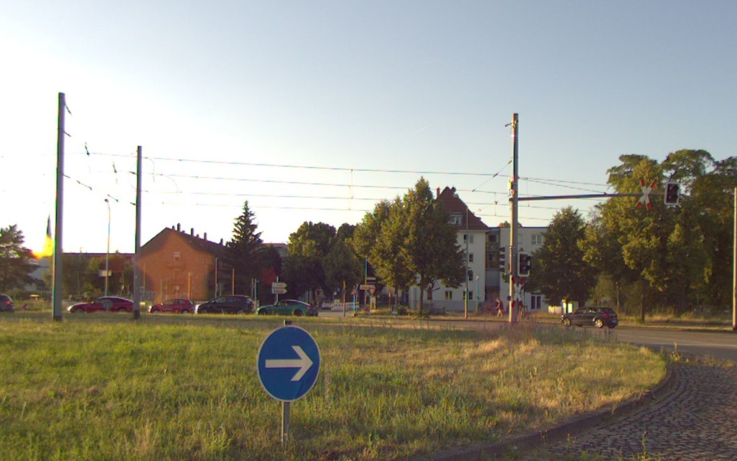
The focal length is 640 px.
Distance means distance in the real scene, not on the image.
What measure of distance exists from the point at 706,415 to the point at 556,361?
455cm

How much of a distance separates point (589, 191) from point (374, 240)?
3288cm

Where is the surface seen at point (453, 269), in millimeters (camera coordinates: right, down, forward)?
(7713, 3474, 58296)

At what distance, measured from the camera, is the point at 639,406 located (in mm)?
7706

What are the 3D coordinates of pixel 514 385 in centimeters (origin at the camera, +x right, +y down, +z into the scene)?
(194, 198, 843)

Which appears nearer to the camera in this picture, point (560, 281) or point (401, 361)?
point (401, 361)

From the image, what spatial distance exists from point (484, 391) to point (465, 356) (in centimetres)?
455

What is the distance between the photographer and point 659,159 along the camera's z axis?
5100 centimetres

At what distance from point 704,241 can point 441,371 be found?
152ft

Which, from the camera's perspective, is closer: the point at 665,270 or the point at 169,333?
the point at 169,333

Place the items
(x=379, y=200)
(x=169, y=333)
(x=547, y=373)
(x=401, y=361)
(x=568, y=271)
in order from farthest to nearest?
(x=379, y=200) > (x=568, y=271) > (x=169, y=333) > (x=401, y=361) > (x=547, y=373)

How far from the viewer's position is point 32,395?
6.55m

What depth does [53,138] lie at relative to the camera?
2464 centimetres

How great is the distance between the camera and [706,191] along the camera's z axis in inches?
1923

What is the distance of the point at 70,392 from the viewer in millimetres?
6903

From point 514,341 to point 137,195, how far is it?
2379 cm

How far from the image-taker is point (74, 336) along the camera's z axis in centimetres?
1294

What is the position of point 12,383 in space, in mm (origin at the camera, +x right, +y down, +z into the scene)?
(-4233, 1742, 7454)

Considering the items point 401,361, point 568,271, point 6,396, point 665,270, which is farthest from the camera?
point 568,271

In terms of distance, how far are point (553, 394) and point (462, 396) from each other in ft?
4.55

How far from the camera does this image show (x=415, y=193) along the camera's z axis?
59.4 meters

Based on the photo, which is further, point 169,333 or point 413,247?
point 413,247

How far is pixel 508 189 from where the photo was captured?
2660cm
